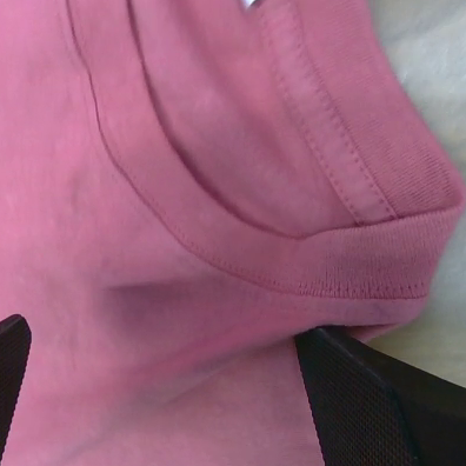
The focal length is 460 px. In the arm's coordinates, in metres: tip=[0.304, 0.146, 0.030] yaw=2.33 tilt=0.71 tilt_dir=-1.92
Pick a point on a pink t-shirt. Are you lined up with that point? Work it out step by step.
Pink t-shirt: pixel (177, 174)
Spot straight below the gripper: (175, 311)
Offset right in the image ≈ 0.002 m
Offset up in the image ≈ 0.047 m
Image right, in the arm's axes = (cos(yaw), sin(yaw)) = (cos(2.33), sin(2.33)) = (-0.688, 0.725)
Image up, in the arm's axes = (-sin(yaw), cos(yaw)) = (-0.725, -0.688)
Move = offset right · image right + offset up · image up = 0.002 · (-0.688, 0.725) + 0.047 · (-0.725, -0.688) = (-0.035, -0.031) m
Goal = tip + move = (0.304, 0.146) + (-0.035, -0.031) = (0.269, 0.115) m
Distance to move = √((-0.035)² + (-0.031)²) = 0.047 m
Lined up (within 0.02 m)? 0.047 ≥ 0.02, so no
